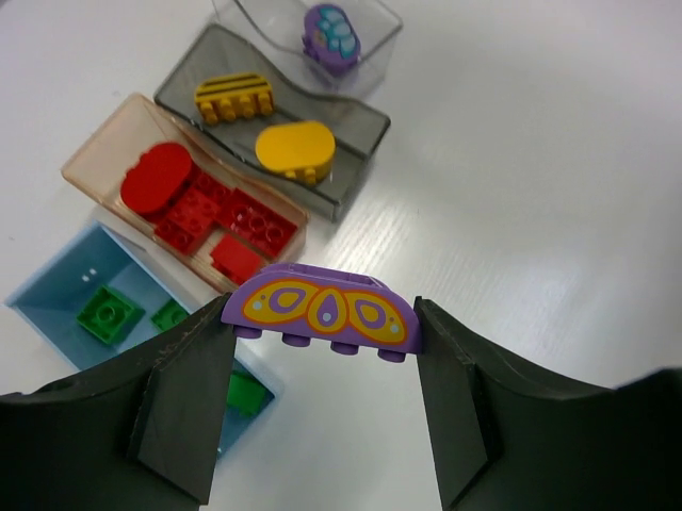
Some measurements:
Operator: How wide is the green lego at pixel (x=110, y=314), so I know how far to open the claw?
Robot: Roughly 3.6 centimetres.
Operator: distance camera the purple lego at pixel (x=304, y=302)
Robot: Roughly 12.6 centimetres.
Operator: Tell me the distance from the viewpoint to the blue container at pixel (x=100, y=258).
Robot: Roughly 29.6 centimetres.
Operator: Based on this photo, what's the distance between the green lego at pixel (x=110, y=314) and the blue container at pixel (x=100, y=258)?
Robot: Roughly 4.7 centimetres.
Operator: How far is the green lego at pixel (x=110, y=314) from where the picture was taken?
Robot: Roughly 31.4 centimetres.
